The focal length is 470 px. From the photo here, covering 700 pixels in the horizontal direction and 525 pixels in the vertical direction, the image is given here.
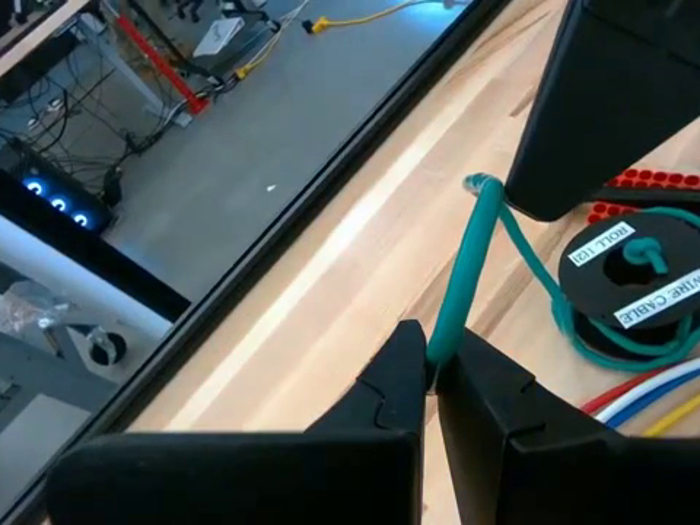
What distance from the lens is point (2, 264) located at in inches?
59.89

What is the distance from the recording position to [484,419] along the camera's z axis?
6.5 centimetres

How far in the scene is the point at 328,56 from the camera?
8.247ft

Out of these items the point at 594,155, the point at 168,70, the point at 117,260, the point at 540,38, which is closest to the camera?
the point at 594,155

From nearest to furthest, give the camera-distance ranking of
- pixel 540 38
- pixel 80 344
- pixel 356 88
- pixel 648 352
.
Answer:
1. pixel 648 352
2. pixel 540 38
3. pixel 80 344
4. pixel 356 88

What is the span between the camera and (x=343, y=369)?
30.9cm

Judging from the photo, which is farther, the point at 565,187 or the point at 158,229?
the point at 158,229

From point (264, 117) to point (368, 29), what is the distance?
707mm

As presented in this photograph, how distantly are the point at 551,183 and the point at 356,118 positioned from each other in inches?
79.54

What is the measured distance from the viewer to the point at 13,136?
9.037 ft

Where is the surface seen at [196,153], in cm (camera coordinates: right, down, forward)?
(-82.8, -58.8, 260.6)

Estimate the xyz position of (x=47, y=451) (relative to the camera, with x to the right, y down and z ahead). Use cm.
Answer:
(-106.8, 66.9, 171.4)

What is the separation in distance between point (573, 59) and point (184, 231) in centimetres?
224.3

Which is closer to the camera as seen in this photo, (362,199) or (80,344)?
(362,199)

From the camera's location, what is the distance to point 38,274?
125.1cm

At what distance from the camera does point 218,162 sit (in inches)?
95.29

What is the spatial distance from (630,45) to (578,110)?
1.2 cm

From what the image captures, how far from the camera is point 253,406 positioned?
32.8cm

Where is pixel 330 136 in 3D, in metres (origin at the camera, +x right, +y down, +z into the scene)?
(-0.082, -0.544, 2.049)

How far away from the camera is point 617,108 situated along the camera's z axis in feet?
0.263

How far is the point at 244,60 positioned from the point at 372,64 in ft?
3.731

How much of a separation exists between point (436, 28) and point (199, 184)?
1.353 m
